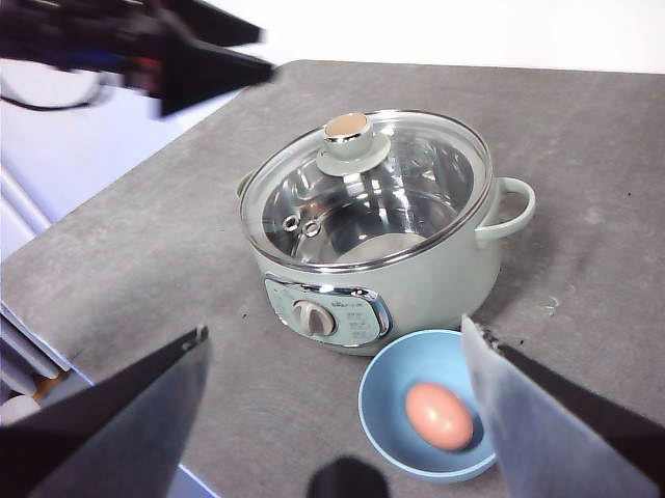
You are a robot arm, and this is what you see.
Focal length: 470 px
Input: Tell me the distance from the viewpoint to the egg near 439,415.
Output: 14.0 inches.
Input: Along the viewing direction, how far away is the plate near 374,384?
Output: 15.1 inches.
Input: Estimate the distance from the camera to the surface at 593,280.
Output: 18.1 inches.
